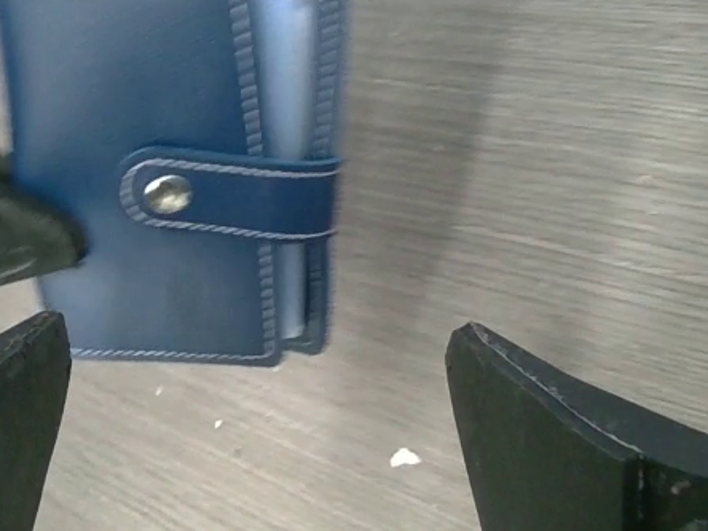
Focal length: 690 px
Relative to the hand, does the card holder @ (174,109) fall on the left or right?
left
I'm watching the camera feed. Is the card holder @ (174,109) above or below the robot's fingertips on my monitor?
above
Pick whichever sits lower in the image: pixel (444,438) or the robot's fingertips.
pixel (444,438)
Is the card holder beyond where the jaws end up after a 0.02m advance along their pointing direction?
yes
